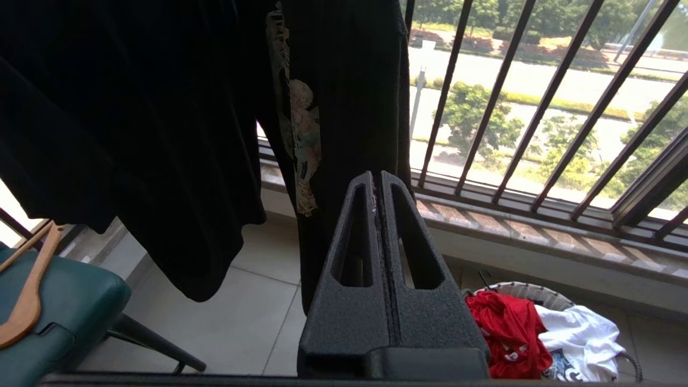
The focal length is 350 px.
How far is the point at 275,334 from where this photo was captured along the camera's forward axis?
1.127m

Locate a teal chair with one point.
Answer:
[59,306]

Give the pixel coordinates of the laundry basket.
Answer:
(529, 292)

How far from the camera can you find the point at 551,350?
0.879m

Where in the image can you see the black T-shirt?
[162,135]

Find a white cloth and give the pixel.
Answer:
(580, 334)

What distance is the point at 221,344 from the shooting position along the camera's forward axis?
110.0 centimetres

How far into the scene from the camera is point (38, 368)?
0.536 m

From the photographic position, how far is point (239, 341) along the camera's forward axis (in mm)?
1105

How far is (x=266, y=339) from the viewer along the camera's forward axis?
3.659ft

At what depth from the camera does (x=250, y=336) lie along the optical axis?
111.4 cm

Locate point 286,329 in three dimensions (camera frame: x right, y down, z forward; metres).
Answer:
(-0.193, 0.428, 1.134)

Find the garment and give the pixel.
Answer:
(508,334)

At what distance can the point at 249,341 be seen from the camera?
1106mm
